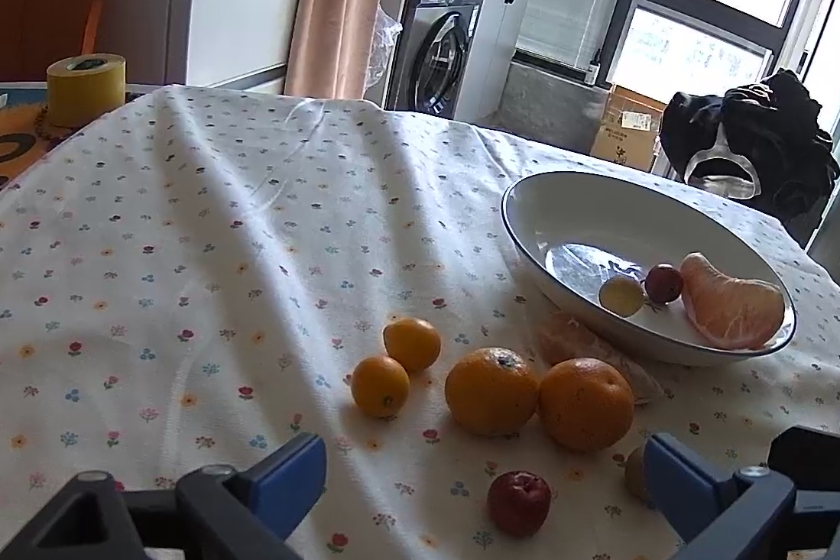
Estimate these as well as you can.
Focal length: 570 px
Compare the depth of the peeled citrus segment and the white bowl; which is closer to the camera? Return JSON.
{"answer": "peeled citrus segment"}
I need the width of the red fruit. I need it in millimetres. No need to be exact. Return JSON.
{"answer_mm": 24}
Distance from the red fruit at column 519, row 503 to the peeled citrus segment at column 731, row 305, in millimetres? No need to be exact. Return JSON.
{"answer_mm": 193}
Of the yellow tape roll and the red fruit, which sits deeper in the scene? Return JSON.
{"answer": "yellow tape roll"}
